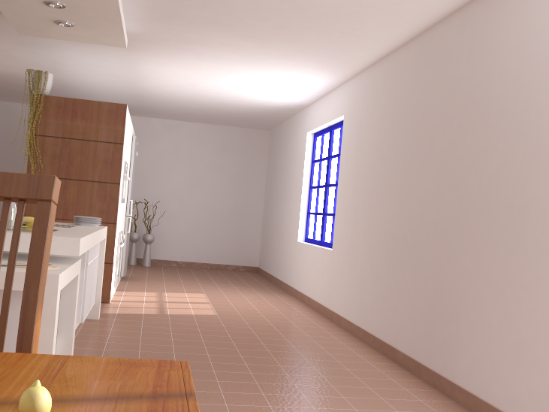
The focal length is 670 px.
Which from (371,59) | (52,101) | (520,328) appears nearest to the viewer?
(520,328)

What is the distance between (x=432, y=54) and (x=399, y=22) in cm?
33

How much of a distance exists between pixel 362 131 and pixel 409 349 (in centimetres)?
237

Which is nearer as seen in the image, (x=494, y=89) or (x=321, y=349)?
(x=494, y=89)

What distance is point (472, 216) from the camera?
403 centimetres

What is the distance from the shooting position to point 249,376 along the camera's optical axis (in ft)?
13.7

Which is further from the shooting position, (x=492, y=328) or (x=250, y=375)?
(x=250, y=375)

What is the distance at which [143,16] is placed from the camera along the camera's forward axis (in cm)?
530

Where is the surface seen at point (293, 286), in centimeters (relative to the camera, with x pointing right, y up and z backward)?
(25, -106, -875)

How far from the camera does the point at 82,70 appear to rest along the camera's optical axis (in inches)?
303

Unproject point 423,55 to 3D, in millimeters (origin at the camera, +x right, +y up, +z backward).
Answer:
(1118, 1132, -5044)

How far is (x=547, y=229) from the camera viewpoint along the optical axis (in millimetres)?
3257

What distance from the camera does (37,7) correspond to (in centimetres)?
478

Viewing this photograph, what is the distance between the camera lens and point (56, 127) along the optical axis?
21.5ft

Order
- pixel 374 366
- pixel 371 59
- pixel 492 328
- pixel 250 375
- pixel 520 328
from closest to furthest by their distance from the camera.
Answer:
pixel 520 328, pixel 492 328, pixel 250 375, pixel 374 366, pixel 371 59

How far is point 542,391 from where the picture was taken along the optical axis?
10.4 ft

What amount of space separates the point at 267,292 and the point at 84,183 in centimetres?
313

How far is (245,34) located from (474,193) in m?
2.49

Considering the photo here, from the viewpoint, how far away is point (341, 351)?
206 inches

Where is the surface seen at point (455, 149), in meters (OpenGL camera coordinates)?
(1.18, 0.36, -4.35)

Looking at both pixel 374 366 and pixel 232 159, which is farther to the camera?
pixel 232 159

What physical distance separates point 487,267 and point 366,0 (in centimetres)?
193

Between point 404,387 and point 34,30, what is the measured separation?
13.2ft
